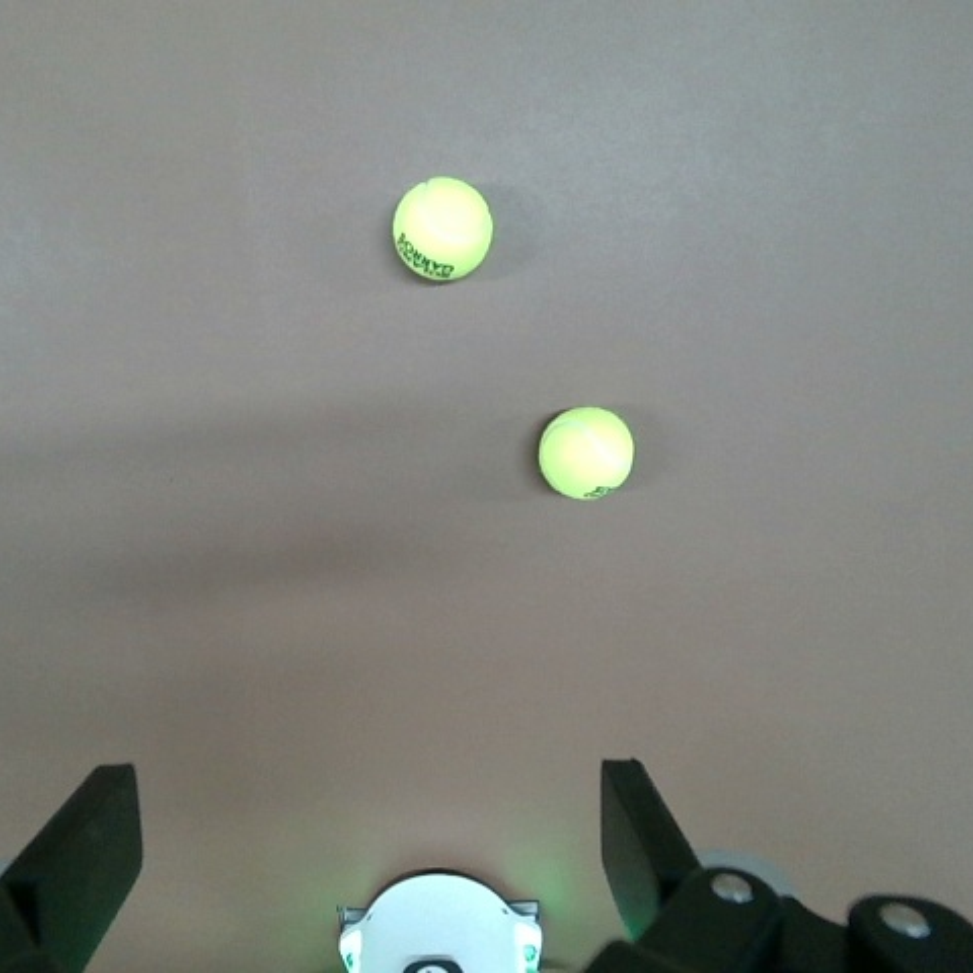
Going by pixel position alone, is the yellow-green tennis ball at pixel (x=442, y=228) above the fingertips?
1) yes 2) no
1
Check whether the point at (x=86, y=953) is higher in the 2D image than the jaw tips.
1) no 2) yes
1
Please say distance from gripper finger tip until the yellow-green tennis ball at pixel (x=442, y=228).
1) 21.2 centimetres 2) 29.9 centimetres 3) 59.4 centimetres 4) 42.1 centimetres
4
